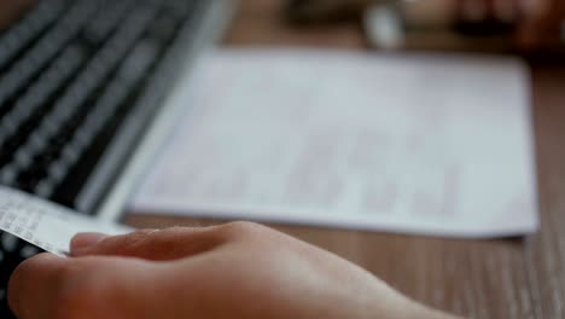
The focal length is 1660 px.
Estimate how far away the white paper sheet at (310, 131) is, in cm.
96.4
